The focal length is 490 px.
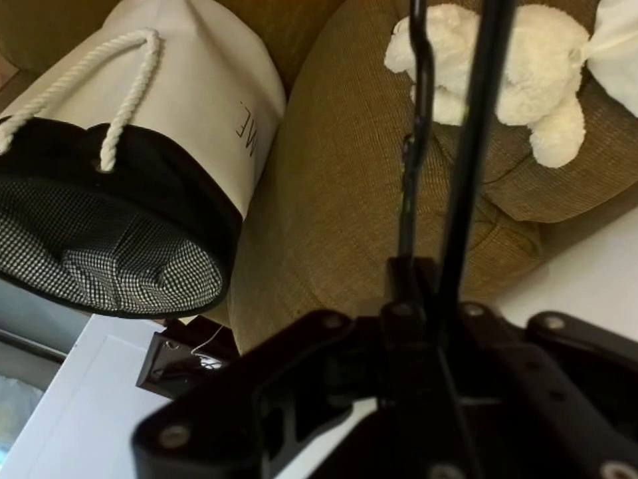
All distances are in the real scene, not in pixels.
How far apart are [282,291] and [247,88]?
0.330 metres

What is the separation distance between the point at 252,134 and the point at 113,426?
8.648ft

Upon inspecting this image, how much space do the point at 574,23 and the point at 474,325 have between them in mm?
375

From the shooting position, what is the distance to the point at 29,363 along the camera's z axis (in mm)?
3531

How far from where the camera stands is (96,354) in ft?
9.761

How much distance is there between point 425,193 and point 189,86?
350 millimetres

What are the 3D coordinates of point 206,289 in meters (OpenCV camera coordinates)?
(-0.169, 0.075, 0.731)

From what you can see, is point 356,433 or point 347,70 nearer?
point 356,433

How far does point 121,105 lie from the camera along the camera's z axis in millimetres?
598

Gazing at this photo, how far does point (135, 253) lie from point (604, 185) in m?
0.661

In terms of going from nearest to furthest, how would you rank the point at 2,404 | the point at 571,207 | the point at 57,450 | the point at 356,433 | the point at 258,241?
the point at 356,433
the point at 571,207
the point at 258,241
the point at 57,450
the point at 2,404

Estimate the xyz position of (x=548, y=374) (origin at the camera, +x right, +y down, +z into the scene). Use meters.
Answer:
(0.044, 0.026, 0.094)

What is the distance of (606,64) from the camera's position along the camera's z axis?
39.4cm

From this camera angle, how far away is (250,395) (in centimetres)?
9.4

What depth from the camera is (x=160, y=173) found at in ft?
1.900

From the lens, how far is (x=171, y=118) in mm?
619

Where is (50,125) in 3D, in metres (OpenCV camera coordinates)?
(-0.328, -0.139, 0.597)

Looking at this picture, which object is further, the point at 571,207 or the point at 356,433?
the point at 571,207

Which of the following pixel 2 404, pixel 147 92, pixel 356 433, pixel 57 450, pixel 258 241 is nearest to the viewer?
pixel 356 433

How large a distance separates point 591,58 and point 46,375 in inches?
158.87

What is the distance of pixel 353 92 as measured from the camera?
0.653 m

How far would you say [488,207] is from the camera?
0.548 metres
